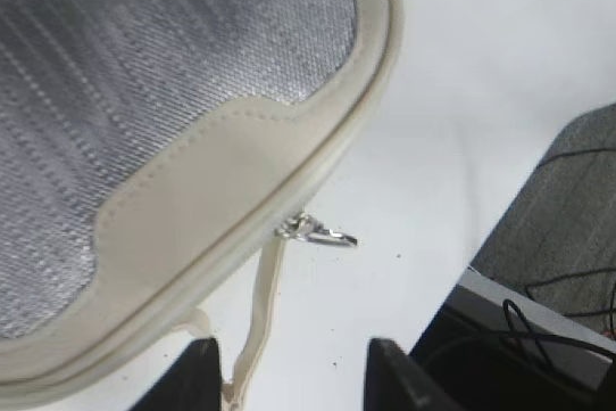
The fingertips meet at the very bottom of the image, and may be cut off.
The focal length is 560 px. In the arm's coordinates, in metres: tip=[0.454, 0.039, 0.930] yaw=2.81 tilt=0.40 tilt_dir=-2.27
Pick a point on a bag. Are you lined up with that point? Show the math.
Bag: pixel (133, 130)
Going straight down, the gripper lands at: (236, 299)
Offset right in the picture ≈ -0.036 m
Offset up in the picture ≈ 0.059 m
Picture right, in the arm's axes = (cos(yaw), sin(yaw)) = (cos(2.81), sin(2.81)) = (-0.946, 0.326)
Picture up, in the arm's axes = (-sin(yaw), cos(yaw)) = (-0.326, -0.946)
Move = offset right × picture right + offset up × picture up = -0.036 × (-0.946, 0.326) + 0.059 × (-0.326, -0.946) = (0.015, -0.068) m
Target = tip + move = (0.454, 0.039) + (0.015, -0.068) = (0.469, -0.029) m
Distance to move = √(0.015² + (-0.068)²) = 0.070 m
Lined up (within 0.02 m)? 0.070 ≥ 0.02, so no
